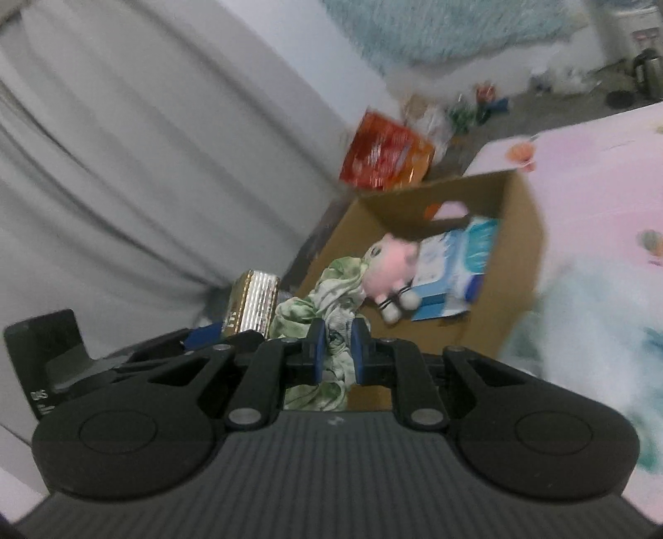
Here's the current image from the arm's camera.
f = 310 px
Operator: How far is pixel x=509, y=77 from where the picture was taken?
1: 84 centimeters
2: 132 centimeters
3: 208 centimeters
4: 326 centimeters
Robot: 2
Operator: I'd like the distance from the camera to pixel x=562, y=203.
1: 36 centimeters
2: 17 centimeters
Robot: 1
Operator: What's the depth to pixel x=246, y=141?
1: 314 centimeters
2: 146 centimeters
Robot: 2
